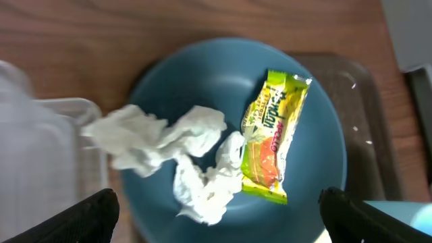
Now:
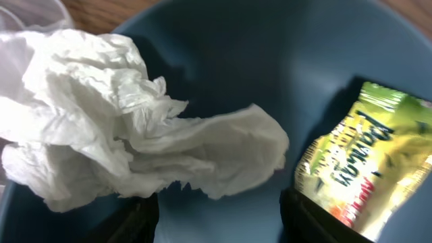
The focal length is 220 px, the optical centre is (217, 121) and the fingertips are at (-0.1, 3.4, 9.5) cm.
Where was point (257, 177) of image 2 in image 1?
[215, 138]
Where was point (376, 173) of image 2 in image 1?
[282, 117]
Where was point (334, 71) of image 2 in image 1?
[247, 73]
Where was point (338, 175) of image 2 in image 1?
[266, 123]
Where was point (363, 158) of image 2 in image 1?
[275, 111]
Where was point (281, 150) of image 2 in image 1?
[221, 121]
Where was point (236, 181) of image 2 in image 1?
[207, 143]
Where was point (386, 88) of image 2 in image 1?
[278, 72]
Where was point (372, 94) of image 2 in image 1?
[272, 76]
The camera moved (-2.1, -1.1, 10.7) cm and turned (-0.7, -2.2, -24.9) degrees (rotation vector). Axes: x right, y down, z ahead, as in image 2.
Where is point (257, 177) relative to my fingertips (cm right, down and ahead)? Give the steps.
Match in image 1: (215, 138)
Lens distortion: small
Without the rotation = (215, 138) rotated by (0.7, 2.2, 24.9) degrees = (217, 135)
Shift in y = 135 - 177 = -42 px
Pixels from centre = 135 - 121 = 14 px
Depth = (focal length · move down - pixels from centre · move ahead) / shift = (220 · (-1.1) - 14 · 10.7) / (-42) = (-242 - 149.8) / (-42) = -391.8 / (-42) = 9.3 cm
Right of the camera = (x - centre x) · depth / focal length = (257 - 217) · 9.3 / 220 = 1.7 cm
Down from the camera = (y - centre y) · depth / focal length = (177 - 121) · 9.3 / 220 = 2.4 cm
From the fingertips = (right, down, depth) - fingertips = (1.7, 2.4, 9.3) - (-0.1, 3.4, 9.5) = (1.8, -1.0, -0.2) cm
Is that point where the fingertips would close? yes
